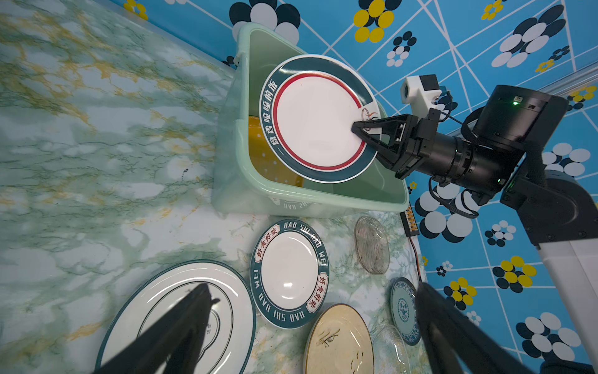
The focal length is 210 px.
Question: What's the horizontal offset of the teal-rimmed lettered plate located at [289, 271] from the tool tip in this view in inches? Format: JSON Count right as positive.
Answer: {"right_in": -1.6}

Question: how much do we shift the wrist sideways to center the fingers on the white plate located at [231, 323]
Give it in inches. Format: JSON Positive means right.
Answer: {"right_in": -4.8}

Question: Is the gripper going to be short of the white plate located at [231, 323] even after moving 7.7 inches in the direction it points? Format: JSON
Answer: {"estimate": false}

